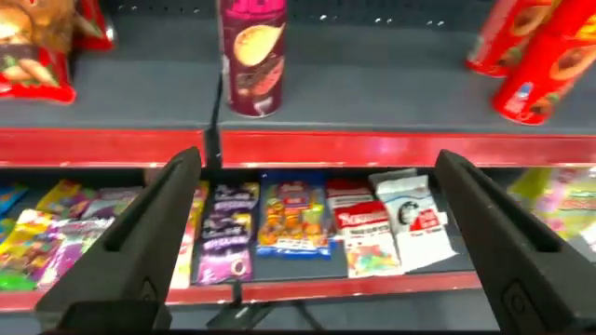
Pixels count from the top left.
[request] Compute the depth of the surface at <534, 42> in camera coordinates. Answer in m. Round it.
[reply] 0.33 metres
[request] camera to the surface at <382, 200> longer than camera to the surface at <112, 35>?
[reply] yes
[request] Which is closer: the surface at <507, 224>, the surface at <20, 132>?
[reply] the surface at <507, 224>
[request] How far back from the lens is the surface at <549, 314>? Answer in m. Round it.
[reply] 0.07 metres
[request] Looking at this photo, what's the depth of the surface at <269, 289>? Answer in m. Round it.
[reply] 0.64 metres
